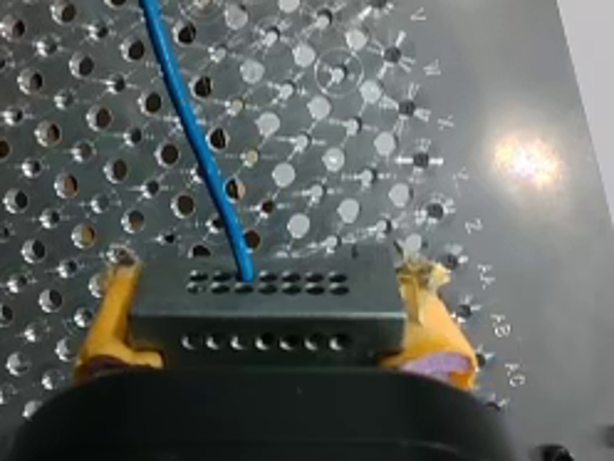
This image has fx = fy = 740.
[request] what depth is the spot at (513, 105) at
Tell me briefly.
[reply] Roughly 299 millimeters.
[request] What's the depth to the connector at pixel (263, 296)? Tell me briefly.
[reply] Estimated at 115 millimeters.
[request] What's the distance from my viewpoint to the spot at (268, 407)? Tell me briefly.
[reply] Roughly 83 millimeters.
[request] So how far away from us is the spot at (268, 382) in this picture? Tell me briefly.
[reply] Around 87 millimeters.
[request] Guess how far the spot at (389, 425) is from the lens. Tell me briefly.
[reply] Depth: 81 millimeters.
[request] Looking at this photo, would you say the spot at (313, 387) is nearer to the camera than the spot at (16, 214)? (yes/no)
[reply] Yes.
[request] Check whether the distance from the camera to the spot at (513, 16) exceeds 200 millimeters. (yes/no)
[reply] Yes.
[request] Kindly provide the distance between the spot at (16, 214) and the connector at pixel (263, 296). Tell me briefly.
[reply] My estimate is 212 millimeters.
